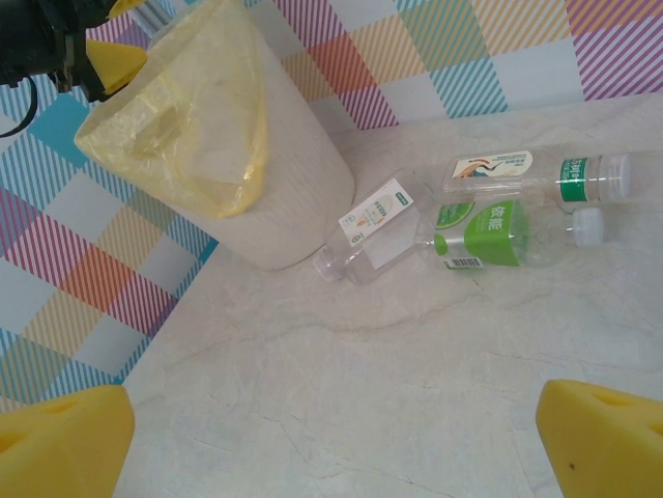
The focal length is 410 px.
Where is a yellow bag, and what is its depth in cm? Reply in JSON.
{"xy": [182, 134], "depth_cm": 41.0}
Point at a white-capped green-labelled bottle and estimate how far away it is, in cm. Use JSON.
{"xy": [593, 178], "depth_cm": 35.0}
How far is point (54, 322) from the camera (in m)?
0.655
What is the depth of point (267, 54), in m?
0.479
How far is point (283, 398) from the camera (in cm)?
46.3
